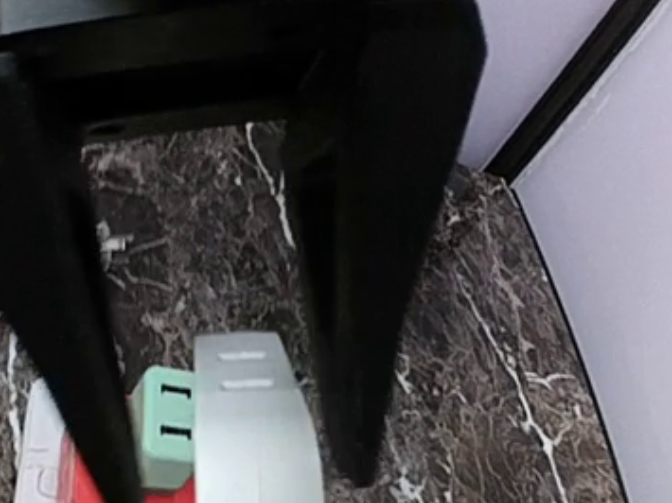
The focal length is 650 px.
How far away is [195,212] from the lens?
0.503 metres

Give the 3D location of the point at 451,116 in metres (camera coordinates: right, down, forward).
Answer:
(0.017, -0.020, 0.093)

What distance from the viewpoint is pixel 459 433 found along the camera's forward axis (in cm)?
48.7

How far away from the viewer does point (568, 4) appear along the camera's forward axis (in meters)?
0.673

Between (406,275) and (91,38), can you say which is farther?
(406,275)

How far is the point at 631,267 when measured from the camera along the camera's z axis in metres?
0.632

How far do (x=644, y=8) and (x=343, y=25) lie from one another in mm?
713

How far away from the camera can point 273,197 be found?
558 mm

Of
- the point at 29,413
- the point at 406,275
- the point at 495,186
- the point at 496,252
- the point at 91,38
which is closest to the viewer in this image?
the point at 91,38

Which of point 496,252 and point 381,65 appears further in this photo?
point 496,252

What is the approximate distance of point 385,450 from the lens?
17.44 inches

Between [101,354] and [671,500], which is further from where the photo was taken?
[671,500]

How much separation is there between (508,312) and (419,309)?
111 millimetres

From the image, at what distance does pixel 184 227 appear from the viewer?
48.7cm

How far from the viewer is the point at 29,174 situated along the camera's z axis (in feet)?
0.261

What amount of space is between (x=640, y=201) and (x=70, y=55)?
665 millimetres

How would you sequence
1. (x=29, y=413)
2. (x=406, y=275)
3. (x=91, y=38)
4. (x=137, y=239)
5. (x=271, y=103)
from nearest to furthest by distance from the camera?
(x=91, y=38), (x=406, y=275), (x=271, y=103), (x=29, y=413), (x=137, y=239)

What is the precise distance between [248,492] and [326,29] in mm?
66

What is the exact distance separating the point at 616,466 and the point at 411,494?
10.83 inches

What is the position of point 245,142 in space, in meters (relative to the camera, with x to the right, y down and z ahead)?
(-0.083, -0.101, 0.591)

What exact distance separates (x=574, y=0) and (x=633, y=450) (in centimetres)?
48.3

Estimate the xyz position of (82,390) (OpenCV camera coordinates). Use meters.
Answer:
(-0.039, 0.022, 0.093)

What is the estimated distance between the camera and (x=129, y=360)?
39.3 cm
